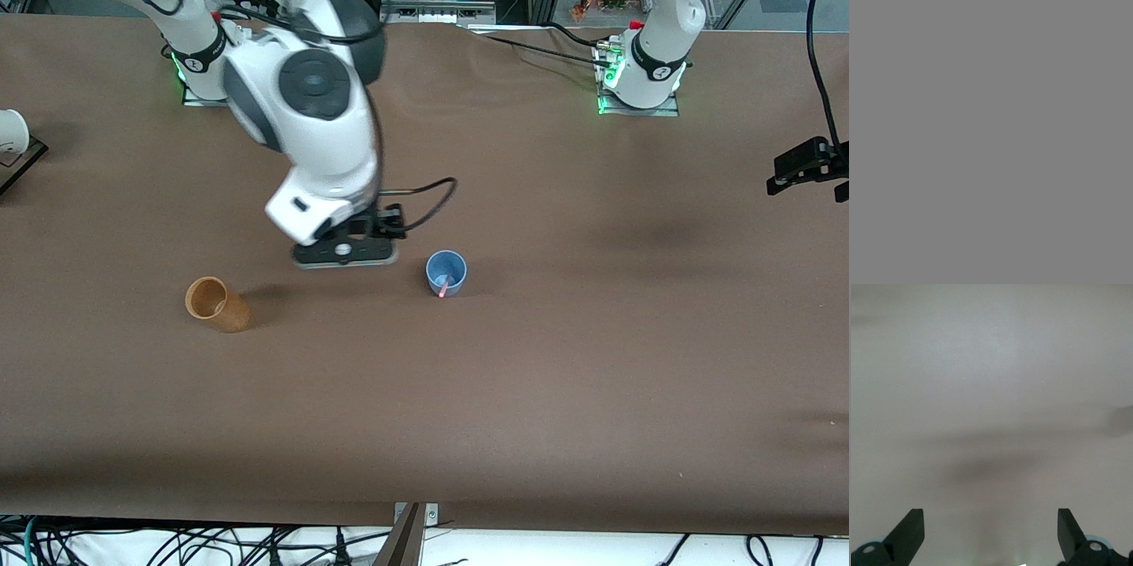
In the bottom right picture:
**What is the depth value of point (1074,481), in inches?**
25.5 inches

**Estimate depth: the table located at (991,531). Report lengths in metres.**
0.679 metres

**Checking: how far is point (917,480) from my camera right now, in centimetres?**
63.9 centimetres

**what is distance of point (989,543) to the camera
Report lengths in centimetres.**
68.9 centimetres

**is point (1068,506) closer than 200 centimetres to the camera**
yes

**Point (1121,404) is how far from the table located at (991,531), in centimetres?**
52.3 centimetres

